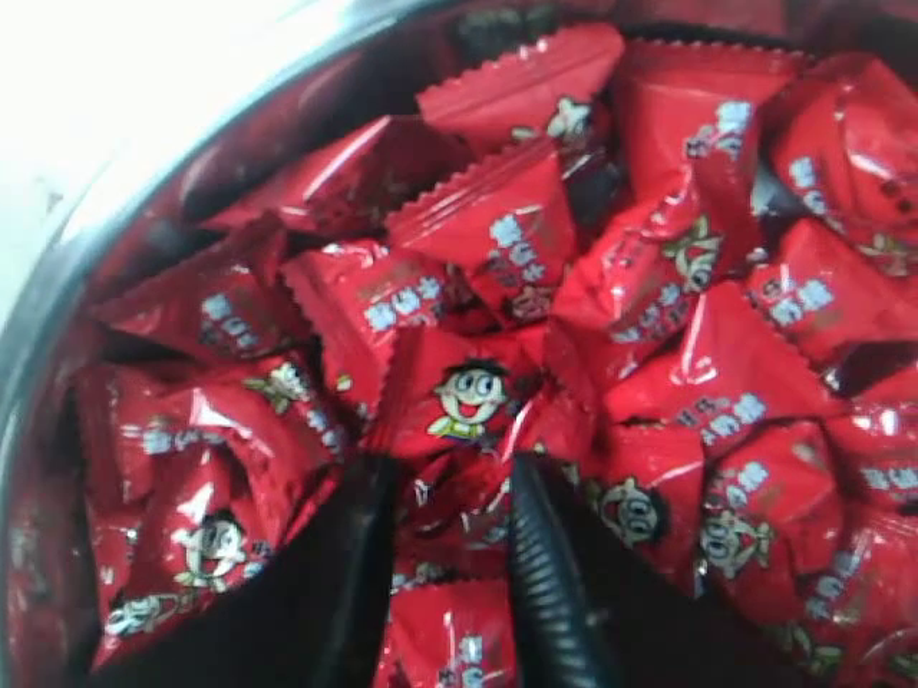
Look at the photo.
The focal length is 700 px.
From where the picture was taken, the red candy near column 333, row 194 is about 11.7cm away.
With respect to the fingers, the red candy near column 333, row 194 is located on the left.
